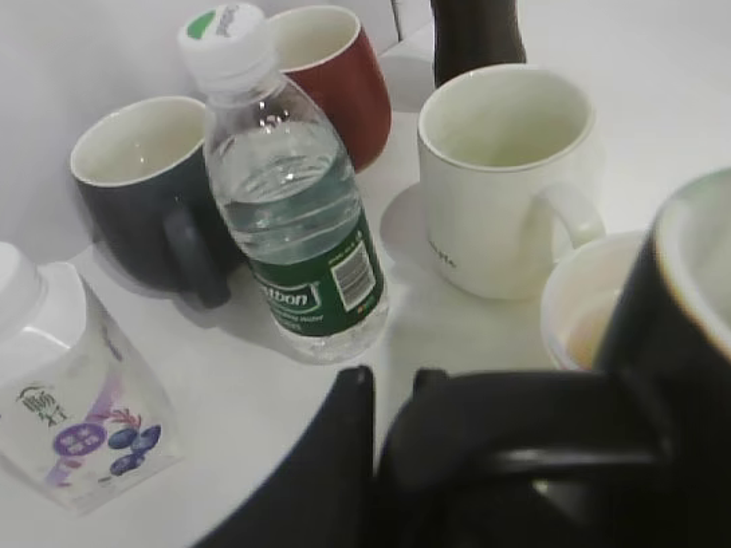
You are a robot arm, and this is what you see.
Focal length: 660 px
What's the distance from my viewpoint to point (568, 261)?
0.251 metres from the camera.

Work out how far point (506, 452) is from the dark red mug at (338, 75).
roughly 0.336 metres

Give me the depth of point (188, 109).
Approximately 0.368 metres.

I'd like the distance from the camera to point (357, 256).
0.291 metres, roughly.

